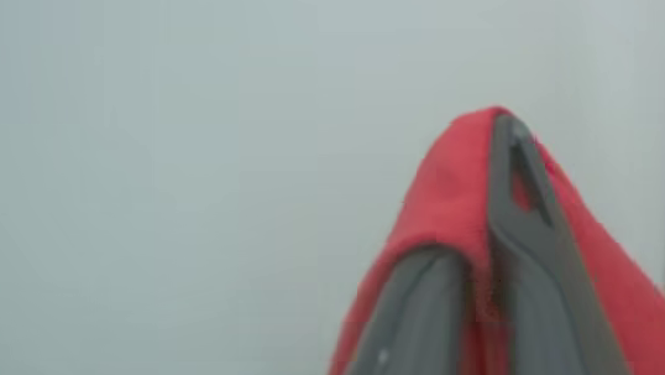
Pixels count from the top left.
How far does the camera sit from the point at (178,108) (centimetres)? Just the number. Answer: 60.4
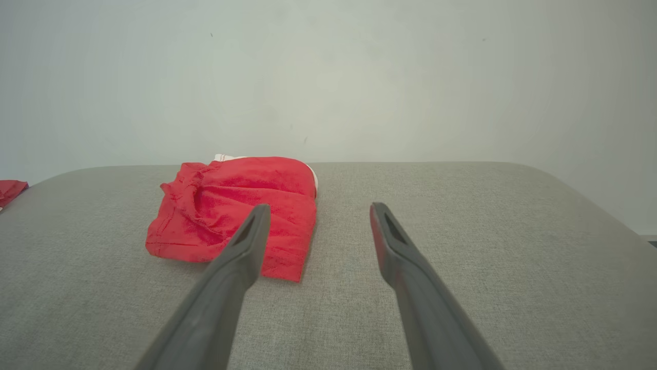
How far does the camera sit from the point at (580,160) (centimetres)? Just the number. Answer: 57.6
